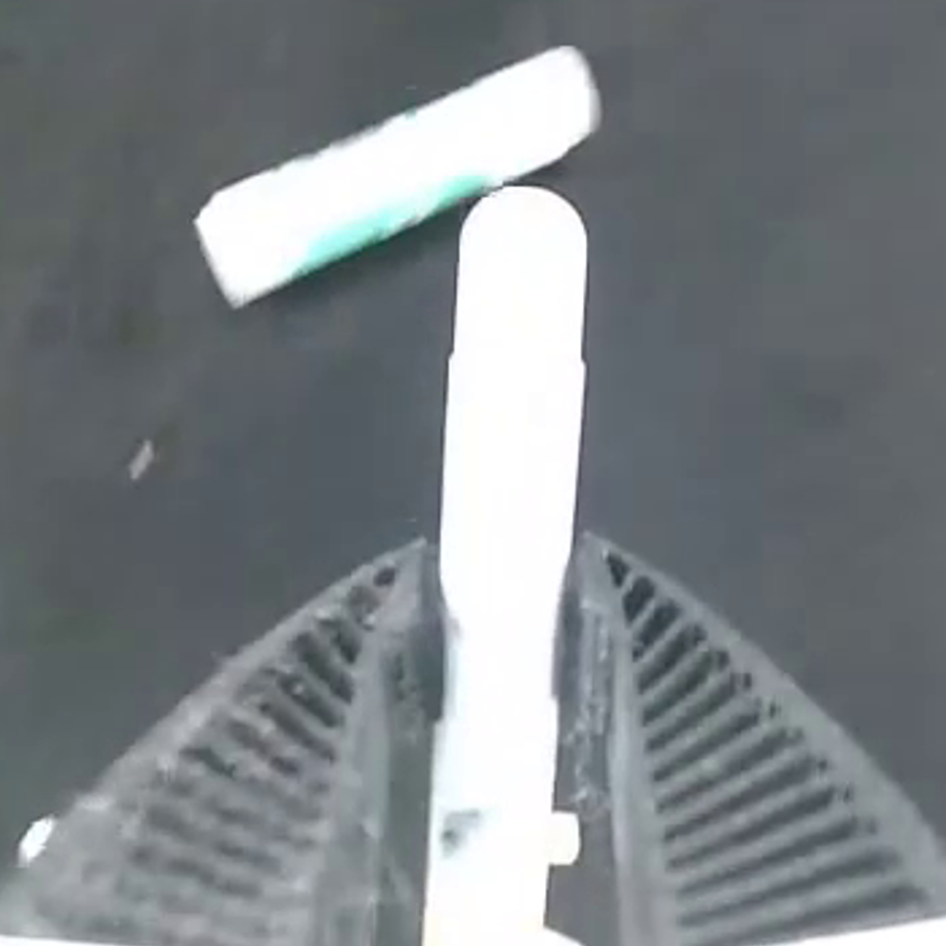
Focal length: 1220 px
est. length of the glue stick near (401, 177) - 9.7 cm
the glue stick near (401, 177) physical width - 2.3 cm
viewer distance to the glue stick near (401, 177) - 27.1 cm
